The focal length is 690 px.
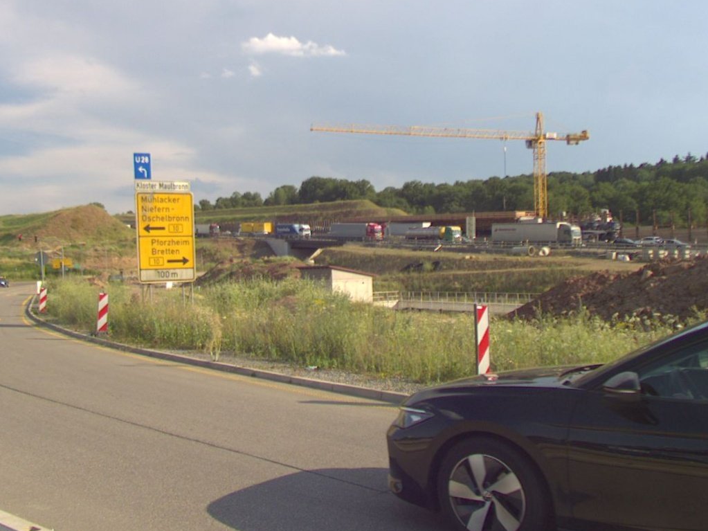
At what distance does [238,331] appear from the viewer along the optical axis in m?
16.5

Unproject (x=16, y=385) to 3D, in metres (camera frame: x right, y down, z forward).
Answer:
(-5.36, 1.86, 10.43)

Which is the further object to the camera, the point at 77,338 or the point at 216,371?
the point at 77,338

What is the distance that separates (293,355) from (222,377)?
88.7 inches

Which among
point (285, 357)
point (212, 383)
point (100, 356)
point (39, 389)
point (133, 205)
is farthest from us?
point (133, 205)

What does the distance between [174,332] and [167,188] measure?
7978mm

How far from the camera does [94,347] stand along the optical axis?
55.9 ft

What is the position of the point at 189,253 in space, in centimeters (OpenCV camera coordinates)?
(-569, -40, 2339)

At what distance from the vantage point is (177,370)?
41.3 feet

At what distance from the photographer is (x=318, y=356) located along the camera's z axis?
12.9m

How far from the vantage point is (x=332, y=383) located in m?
10.6

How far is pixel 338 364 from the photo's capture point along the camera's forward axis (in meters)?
12.3

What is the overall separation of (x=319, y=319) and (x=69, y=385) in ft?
21.1

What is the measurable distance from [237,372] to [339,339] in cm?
219

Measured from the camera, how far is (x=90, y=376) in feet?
38.3

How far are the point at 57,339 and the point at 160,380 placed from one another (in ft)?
32.0

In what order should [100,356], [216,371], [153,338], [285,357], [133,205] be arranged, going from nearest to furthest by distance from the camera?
[216,371]
[285,357]
[100,356]
[153,338]
[133,205]

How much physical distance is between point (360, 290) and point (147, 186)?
44.4m

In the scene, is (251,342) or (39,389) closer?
(39,389)

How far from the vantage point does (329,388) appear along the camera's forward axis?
33.6 feet

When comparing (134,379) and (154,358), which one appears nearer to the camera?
(134,379)

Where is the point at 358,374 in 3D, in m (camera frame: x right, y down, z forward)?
(0.04, 1.77, 11.62)

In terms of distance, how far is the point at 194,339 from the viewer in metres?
15.3
